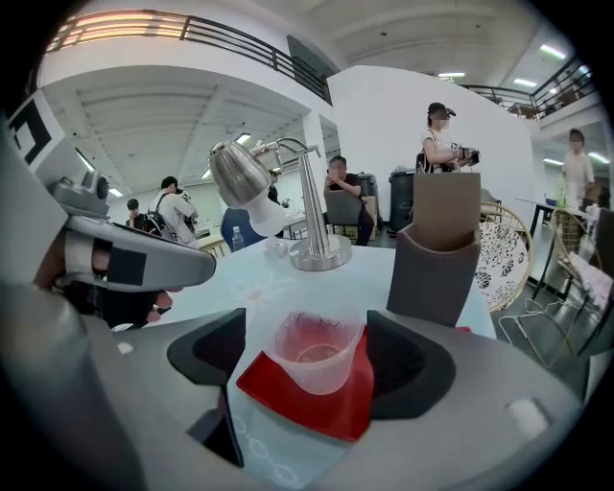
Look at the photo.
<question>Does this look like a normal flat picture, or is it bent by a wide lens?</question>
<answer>Bent by a fisheye-style lens</answer>
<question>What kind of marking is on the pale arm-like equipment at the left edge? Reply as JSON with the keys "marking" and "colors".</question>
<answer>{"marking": "square marker patches", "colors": ["black", "white"]}</answer>
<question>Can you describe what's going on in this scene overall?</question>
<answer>A gripper with dark jaws is positioned around a cup on a light-colored table, with a metal desk lamp and a dark open-topped holder nearby. Behind the table, several people are standing or sitting in a large indoor space with white walls and a railed upper level.</answer>
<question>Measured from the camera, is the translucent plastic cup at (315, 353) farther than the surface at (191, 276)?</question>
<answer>Yes</answer>
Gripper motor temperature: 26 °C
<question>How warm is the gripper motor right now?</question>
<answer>The gripper motor is at 26 °C.</answer>
